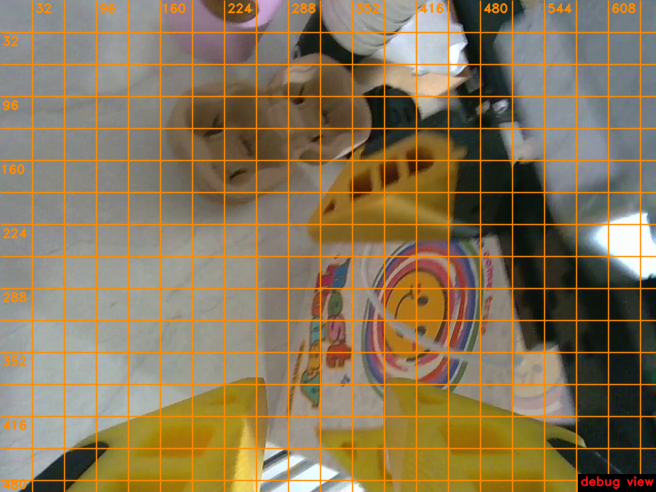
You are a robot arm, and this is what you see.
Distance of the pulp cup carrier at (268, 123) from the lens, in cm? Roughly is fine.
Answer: 38cm
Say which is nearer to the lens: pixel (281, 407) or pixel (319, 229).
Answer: Pixel (319, 229)
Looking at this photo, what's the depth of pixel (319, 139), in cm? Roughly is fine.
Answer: 45cm
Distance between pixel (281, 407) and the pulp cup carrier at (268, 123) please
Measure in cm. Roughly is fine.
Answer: 27cm
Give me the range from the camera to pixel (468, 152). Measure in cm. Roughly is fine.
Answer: 13cm
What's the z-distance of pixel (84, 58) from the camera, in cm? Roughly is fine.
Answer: 37cm
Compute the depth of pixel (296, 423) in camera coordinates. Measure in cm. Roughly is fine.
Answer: 35cm
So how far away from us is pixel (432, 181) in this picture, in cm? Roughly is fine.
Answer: 13cm
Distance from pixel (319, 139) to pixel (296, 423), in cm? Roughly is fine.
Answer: 29cm
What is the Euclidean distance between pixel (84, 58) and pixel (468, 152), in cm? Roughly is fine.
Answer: 38cm
